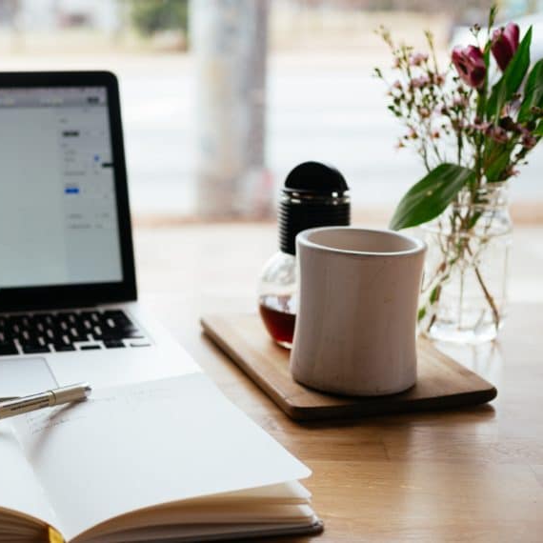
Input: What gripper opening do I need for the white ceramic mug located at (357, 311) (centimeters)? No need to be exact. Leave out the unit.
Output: 7
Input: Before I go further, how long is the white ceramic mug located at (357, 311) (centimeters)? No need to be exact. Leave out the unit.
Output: 11
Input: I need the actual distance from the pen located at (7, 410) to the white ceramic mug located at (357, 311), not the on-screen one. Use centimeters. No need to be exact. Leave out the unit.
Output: 23
